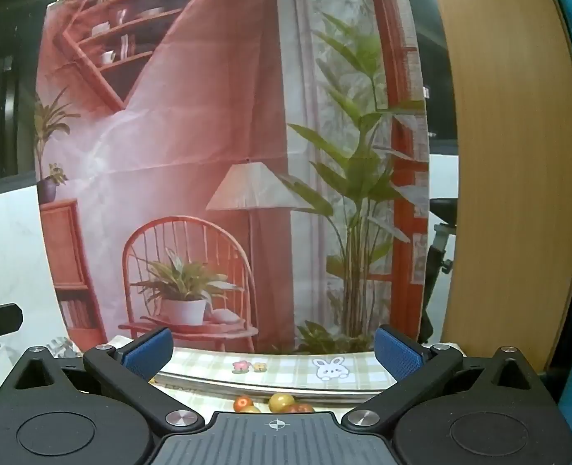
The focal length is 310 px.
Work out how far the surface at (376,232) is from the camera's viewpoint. 86.2 centimeters
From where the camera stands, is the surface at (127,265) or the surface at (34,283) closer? the surface at (127,265)
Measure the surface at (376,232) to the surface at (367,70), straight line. 47.0 centimeters
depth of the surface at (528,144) 49.8 centimeters
